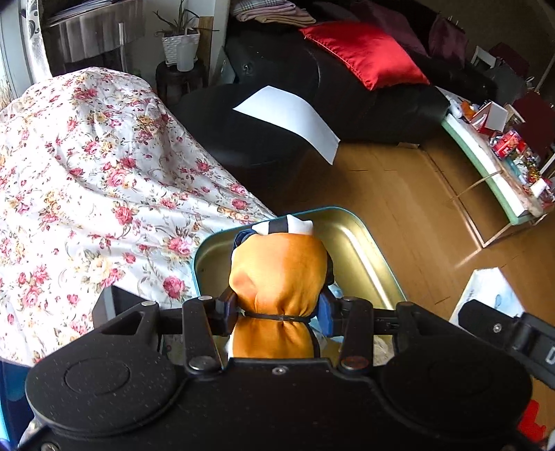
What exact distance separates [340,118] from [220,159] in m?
0.55

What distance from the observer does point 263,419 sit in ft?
0.14

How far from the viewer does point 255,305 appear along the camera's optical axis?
11.0 centimetres

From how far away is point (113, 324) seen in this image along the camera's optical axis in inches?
2.82

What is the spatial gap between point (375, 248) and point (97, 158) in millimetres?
371

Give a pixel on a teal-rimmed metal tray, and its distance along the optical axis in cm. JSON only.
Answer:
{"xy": [368, 250], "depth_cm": 28.3}

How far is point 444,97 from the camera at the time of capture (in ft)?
2.91

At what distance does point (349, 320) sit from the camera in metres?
0.08

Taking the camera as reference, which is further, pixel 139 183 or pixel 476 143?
pixel 476 143

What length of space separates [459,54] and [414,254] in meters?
2.37

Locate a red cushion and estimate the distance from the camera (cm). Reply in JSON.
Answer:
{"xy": [364, 52], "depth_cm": 70.6}

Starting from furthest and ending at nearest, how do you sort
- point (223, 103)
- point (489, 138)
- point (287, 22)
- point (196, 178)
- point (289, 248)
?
1. point (489, 138)
2. point (287, 22)
3. point (223, 103)
4. point (196, 178)
5. point (289, 248)

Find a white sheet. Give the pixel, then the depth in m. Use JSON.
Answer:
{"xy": [288, 118], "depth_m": 0.556}

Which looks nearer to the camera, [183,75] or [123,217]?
[123,217]

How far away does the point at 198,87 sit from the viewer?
2.609 feet

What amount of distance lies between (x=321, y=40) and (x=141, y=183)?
2.701ft

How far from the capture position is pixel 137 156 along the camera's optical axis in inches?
11.79

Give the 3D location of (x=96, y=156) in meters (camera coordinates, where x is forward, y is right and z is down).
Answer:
(0.281, -0.248, -0.094)

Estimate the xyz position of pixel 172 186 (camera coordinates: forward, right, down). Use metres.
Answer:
(0.296, -0.130, -0.048)

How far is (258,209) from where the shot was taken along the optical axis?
35.3 centimetres

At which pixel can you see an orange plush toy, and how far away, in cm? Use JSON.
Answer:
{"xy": [278, 274], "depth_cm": 11.0}
